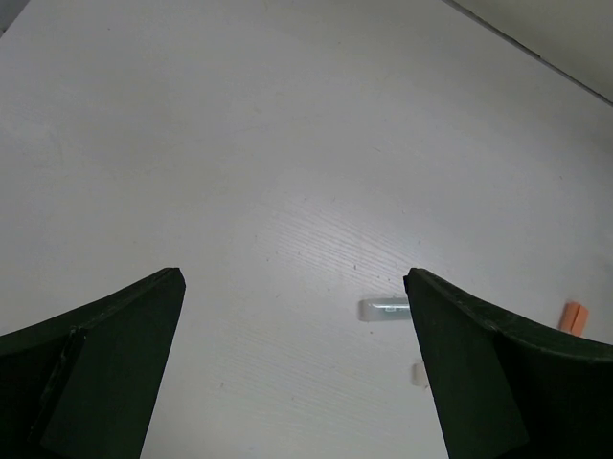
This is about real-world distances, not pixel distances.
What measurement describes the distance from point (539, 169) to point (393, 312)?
0.310m

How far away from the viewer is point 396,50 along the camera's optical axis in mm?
488

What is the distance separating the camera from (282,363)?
0.371 metres

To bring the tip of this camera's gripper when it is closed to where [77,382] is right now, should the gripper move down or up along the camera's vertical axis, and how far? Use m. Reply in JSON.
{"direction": "down", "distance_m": 0.017}

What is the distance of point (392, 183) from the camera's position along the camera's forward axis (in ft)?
1.466

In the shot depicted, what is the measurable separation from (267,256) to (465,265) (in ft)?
0.796

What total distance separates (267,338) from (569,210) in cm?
45.5

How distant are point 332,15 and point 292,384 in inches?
17.32

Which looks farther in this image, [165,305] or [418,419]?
[418,419]

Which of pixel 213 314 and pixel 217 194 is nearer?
pixel 213 314

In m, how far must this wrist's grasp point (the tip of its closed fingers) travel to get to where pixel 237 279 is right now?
0.235

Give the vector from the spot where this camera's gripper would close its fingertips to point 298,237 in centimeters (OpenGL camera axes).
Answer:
(-0.6, 1.3, -25.1)

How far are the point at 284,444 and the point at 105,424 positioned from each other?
0.306 m

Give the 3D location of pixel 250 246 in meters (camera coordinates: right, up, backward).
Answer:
(-0.060, -0.011, -0.384)

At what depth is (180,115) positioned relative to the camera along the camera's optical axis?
39.0cm

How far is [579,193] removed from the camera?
1.753ft

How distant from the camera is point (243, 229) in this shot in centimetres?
38.5

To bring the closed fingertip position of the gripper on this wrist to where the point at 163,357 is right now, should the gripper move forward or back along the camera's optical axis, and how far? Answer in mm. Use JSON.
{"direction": "back", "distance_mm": 20}

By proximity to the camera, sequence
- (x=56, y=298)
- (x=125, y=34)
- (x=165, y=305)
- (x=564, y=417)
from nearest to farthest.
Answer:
(x=564, y=417)
(x=165, y=305)
(x=56, y=298)
(x=125, y=34)

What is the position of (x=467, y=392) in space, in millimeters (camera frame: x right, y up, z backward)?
(41, -41, -96)

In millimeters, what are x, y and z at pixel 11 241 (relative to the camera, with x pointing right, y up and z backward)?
(-260, -6, -325)

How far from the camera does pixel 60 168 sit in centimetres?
34.7

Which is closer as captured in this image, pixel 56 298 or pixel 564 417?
pixel 564 417

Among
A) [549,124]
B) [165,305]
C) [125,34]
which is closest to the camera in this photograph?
[165,305]

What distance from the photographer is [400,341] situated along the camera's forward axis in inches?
16.20

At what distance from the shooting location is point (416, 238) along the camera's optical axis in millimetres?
442

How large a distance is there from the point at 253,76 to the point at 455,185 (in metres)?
0.280
